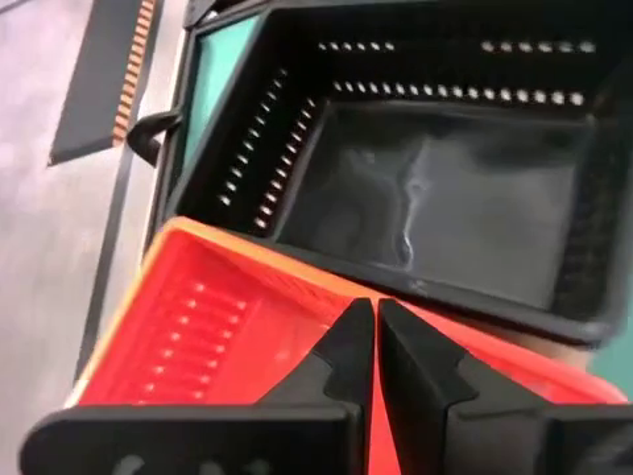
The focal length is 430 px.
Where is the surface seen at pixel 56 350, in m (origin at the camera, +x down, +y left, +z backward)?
(0.456, 1.050, -1.755)

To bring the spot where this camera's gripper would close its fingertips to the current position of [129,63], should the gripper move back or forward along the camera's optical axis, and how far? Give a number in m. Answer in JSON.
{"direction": "forward", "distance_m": 2.051}

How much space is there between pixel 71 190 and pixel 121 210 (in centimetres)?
38.2

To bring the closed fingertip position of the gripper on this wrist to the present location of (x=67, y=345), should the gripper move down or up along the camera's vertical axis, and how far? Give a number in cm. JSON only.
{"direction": "down", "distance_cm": 41.0}

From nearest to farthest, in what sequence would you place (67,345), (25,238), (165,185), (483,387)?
1. (483,387)
2. (165,185)
3. (67,345)
4. (25,238)

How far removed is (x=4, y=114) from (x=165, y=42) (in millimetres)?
1136

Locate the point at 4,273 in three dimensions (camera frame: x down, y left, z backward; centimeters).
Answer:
(17.1, 146.4, -205.5)

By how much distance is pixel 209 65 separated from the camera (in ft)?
1.748

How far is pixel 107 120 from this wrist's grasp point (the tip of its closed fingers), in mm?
2282

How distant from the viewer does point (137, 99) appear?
2082 mm

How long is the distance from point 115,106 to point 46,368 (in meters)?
1.211

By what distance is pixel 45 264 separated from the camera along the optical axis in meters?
1.959

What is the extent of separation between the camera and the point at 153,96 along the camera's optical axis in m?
2.057

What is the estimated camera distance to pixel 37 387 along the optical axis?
1.725m

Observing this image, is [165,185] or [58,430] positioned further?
[165,185]

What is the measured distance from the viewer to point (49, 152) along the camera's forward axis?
7.248ft

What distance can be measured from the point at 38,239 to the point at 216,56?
192.1 cm

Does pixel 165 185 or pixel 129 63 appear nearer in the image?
pixel 165 185

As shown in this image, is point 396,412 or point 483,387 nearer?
point 483,387

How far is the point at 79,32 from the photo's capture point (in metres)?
2.502

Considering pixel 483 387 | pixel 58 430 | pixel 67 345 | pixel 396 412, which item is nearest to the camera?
pixel 58 430

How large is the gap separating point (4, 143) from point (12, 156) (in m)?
0.140

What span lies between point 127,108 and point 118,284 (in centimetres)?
86.8

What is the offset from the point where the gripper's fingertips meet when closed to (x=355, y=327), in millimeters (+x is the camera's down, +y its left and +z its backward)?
(-2, 7, 24)

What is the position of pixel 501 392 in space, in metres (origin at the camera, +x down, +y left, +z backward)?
(0.022, -0.027, -0.059)

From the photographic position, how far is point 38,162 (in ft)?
7.347

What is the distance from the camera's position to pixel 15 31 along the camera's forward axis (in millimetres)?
2833
